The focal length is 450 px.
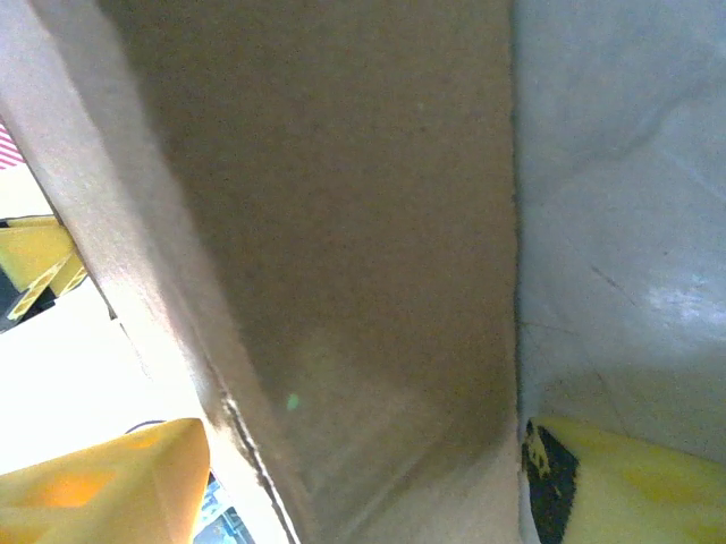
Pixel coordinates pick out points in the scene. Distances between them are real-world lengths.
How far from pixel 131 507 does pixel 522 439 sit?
0.083 m

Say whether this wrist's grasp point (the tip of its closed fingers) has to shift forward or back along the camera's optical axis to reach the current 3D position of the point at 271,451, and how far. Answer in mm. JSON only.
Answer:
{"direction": "back", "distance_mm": 33}

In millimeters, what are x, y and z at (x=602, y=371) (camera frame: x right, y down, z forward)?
(43, 17, 78)

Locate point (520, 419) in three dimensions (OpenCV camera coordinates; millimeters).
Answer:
(38, 34, 103)

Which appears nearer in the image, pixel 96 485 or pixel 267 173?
pixel 267 173

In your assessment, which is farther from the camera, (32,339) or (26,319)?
(32,339)

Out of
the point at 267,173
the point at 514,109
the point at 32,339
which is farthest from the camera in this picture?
the point at 32,339

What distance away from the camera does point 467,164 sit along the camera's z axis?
64 mm

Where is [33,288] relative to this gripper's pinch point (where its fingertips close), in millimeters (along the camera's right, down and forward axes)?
(-186, -27, 159)

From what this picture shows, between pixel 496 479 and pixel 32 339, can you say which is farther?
pixel 32 339

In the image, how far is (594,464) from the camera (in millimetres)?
69

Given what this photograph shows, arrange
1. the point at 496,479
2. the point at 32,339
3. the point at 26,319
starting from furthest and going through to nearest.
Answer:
the point at 32,339, the point at 26,319, the point at 496,479

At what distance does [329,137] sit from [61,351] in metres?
0.778

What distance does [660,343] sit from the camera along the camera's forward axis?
0.067 m

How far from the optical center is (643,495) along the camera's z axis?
0.203 ft

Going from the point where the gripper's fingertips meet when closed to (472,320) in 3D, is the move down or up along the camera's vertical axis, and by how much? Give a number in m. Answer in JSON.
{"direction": "up", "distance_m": 0.027}

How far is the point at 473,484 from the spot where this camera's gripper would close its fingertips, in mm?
27

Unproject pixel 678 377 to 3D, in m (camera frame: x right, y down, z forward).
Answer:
(0.049, 0.016, 0.068)

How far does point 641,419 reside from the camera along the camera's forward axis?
77mm

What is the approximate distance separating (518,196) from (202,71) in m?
0.054

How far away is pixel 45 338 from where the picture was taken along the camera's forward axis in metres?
0.654

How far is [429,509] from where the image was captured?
0.290 feet

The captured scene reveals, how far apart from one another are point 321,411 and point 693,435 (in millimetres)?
60

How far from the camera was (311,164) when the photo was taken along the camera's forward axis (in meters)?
0.049

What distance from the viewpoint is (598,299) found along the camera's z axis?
72 millimetres

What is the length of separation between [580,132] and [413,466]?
0.061 metres

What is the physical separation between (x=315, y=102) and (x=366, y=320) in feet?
0.094
